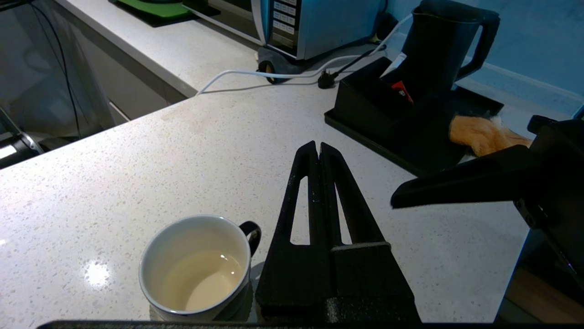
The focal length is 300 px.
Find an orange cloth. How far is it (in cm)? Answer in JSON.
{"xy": [478, 135], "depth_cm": 53.8}
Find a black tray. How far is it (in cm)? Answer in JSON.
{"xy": [410, 151], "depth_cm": 52.8}
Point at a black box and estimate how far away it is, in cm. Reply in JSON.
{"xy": [369, 101], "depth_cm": 49.4}
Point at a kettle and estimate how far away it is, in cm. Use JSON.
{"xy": [437, 41], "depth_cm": 55.9}
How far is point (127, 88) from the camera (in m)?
1.005
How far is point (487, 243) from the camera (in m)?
0.410
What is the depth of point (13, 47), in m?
1.233
